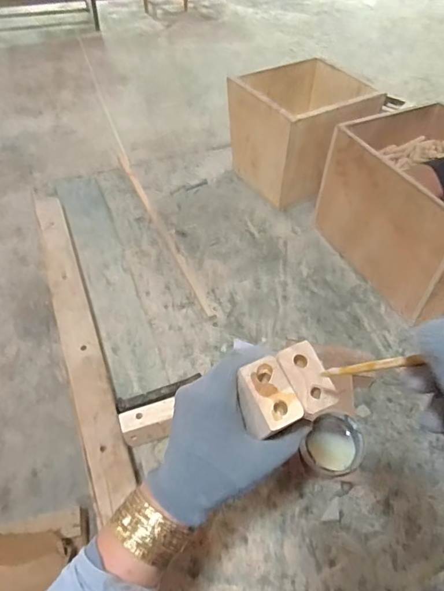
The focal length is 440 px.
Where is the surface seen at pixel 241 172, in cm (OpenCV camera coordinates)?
(4.9, -30.1, 107.1)

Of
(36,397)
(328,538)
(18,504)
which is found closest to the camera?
(328,538)

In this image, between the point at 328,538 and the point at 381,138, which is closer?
the point at 328,538

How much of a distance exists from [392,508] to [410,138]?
71.7 centimetres

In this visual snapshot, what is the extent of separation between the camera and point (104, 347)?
2.444 feet

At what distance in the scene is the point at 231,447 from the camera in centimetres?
30.5

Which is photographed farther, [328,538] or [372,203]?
[372,203]

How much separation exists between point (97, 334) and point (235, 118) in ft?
1.937

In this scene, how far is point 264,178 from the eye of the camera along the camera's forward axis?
1.002 metres

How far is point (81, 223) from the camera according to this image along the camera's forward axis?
0.968 meters

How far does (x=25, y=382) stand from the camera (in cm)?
162.1

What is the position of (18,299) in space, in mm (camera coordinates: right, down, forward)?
(-880, 16, 1887)

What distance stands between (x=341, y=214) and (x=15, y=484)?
50.14 inches

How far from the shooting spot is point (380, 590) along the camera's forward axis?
538 millimetres

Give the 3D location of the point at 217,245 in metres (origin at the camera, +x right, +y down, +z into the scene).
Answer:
(-0.011, -0.107, 0.937)

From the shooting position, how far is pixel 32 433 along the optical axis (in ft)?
4.871

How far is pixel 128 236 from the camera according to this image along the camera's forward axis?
946 mm

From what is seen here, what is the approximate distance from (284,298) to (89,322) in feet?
1.203

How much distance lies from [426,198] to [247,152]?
466mm

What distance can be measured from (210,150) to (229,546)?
0.967 metres

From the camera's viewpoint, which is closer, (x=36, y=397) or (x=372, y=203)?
(x=372, y=203)

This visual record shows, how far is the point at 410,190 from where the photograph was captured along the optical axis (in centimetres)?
69.9

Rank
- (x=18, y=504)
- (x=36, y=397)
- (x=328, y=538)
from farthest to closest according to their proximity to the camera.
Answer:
(x=36, y=397)
(x=18, y=504)
(x=328, y=538)
